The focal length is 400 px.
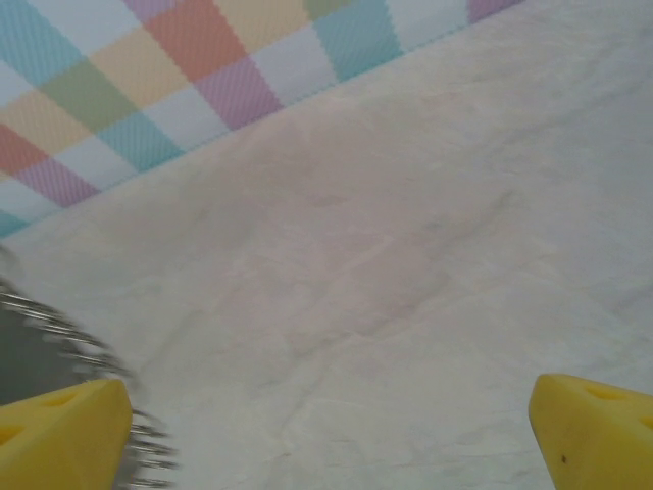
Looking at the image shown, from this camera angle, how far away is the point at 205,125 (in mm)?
581

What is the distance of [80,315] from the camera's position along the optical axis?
522mm

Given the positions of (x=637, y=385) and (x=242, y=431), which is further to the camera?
(x=242, y=431)

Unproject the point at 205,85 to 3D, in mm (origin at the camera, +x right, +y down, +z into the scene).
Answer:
(-154, -214, 529)

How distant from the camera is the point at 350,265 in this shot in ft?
1.27

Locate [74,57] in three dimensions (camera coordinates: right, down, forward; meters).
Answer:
(-0.299, -0.229, 0.481)

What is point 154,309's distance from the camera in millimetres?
470

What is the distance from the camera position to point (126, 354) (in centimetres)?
45.6

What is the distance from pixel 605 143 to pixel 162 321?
0.47 meters

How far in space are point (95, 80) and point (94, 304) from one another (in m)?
0.29

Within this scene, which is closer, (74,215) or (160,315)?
(160,315)

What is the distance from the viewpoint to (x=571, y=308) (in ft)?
0.96

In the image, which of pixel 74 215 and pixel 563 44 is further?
pixel 74 215

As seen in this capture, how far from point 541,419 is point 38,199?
796 millimetres

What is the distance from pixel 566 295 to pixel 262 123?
423 millimetres

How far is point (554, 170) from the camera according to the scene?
0.35m

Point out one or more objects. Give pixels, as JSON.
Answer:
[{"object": "keyring", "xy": [36, 352]}]

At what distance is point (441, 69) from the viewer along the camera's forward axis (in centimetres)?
46.1
